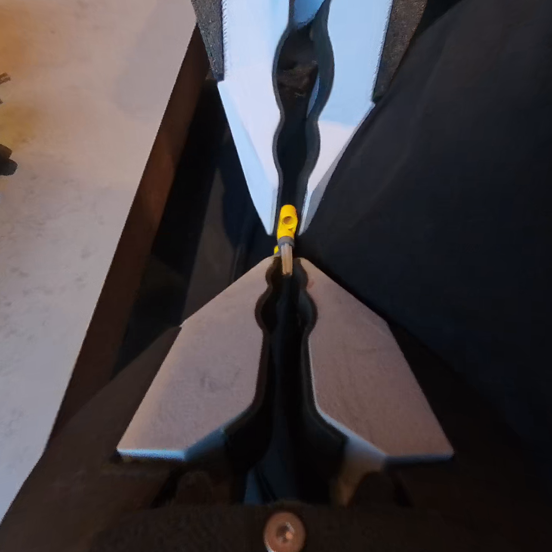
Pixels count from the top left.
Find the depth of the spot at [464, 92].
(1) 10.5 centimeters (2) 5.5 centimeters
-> (1) 10.5 centimeters
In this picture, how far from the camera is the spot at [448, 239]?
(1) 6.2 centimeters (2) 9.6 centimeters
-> (2) 9.6 centimeters
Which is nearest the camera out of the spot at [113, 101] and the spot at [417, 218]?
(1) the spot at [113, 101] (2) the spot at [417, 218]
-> (2) the spot at [417, 218]
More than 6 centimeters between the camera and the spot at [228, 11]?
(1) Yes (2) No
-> (1) Yes
